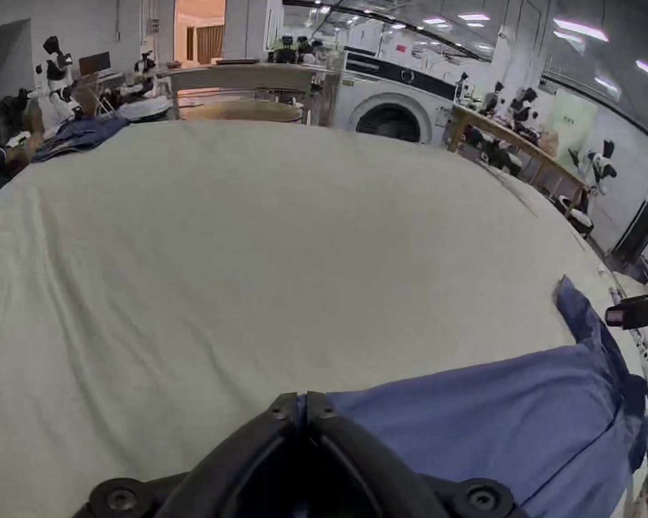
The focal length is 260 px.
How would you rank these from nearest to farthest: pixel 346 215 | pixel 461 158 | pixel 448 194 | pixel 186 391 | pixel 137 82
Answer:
pixel 186 391 < pixel 346 215 < pixel 448 194 < pixel 461 158 < pixel 137 82

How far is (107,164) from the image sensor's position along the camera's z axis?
376 mm

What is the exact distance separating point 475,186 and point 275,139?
1.734 feet

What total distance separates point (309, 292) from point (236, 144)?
432 mm

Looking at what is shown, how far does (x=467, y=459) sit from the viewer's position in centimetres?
12.9

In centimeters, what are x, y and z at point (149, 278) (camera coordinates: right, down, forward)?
(-16.9, 1.6, 21.0)

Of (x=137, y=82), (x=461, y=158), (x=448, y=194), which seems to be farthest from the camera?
(x=137, y=82)

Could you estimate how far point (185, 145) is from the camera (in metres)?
0.479

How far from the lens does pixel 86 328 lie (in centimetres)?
15.3

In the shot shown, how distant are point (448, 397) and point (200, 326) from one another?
0.207 m

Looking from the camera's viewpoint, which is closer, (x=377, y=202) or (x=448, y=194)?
(x=377, y=202)

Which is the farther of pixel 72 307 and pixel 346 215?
pixel 346 215

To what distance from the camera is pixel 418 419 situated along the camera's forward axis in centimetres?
14.8

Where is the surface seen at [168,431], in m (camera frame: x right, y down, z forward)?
(-0.103, 0.116, 0.123)

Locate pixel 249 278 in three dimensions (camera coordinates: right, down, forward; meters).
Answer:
(-0.071, 0.018, 0.238)

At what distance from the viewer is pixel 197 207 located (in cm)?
30.8

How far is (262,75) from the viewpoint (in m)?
0.999

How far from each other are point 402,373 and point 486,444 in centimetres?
9.7

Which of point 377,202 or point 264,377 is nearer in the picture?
point 264,377

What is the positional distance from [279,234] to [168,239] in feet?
0.425

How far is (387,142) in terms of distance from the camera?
2.416 ft

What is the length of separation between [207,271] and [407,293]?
0.209m

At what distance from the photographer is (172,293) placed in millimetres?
205
